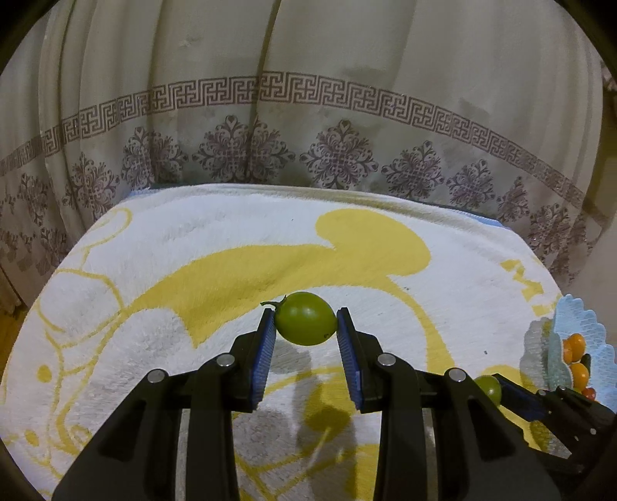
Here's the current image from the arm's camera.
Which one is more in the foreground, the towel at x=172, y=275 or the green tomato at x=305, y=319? The green tomato is nearer the lens.
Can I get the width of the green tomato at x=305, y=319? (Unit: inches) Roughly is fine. Best guess: 1in.
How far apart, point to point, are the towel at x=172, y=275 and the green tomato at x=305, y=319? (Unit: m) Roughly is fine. Just about 0.16m.
